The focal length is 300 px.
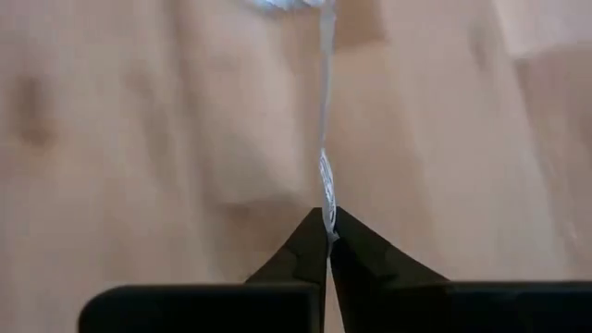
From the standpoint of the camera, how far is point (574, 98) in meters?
0.113

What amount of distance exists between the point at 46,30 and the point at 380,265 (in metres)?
0.165

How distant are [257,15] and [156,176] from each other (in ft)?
0.256

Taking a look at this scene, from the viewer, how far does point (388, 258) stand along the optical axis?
0.221ft

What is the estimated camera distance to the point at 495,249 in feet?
0.369

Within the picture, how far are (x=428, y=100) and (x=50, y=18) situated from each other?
0.540ft

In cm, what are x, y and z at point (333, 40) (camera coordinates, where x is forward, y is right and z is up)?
(12.0, 1.3, 5.1)

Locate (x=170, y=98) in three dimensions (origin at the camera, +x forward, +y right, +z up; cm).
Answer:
(12.4, -5.4, 2.8)

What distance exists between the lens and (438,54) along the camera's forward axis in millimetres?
117

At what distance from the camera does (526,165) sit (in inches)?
4.45

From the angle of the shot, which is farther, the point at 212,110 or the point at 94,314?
the point at 212,110

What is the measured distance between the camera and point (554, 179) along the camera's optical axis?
0.367 ft

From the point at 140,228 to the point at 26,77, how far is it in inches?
3.30

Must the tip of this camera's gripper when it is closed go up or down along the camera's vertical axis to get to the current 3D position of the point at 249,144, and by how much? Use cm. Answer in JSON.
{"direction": "up", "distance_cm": 2.7}

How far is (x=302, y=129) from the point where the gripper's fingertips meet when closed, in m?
0.036

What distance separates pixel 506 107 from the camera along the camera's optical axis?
114 mm

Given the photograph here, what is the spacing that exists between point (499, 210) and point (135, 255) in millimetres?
145

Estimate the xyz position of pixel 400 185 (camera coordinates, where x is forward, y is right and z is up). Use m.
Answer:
(0.116, 0.038, -0.008)

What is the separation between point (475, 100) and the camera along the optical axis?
11.5 centimetres

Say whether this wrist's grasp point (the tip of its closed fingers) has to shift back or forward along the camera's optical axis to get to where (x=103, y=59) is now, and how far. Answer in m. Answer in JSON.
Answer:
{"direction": "forward", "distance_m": 0.018}

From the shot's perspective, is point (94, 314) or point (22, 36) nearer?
point (94, 314)

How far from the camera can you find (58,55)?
0.129 meters

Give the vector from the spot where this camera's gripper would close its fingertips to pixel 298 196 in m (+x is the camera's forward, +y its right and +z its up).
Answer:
(0.009, -0.012, 0.006)

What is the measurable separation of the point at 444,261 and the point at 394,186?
0.034 metres
